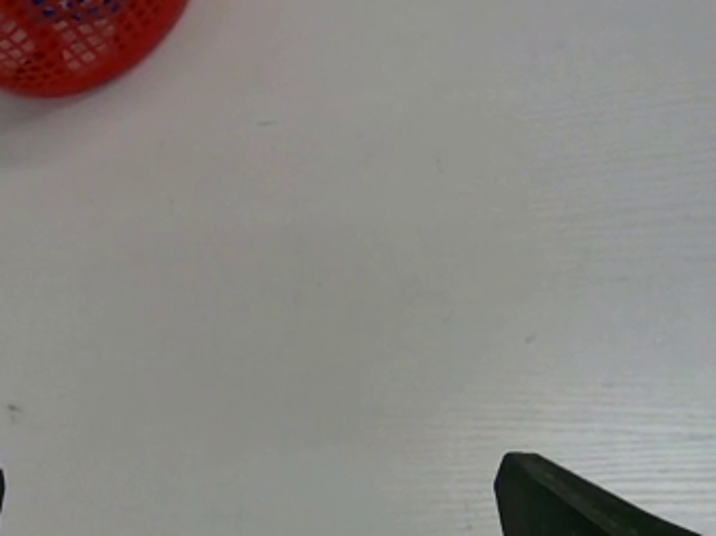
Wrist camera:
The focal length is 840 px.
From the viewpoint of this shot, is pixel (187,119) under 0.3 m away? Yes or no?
no

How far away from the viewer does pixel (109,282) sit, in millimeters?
439 mm

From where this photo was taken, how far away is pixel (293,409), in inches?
15.6 in

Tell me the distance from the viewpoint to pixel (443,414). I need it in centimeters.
38.2 cm

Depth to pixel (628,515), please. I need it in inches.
4.4 in

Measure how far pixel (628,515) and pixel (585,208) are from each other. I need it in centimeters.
30.3 cm

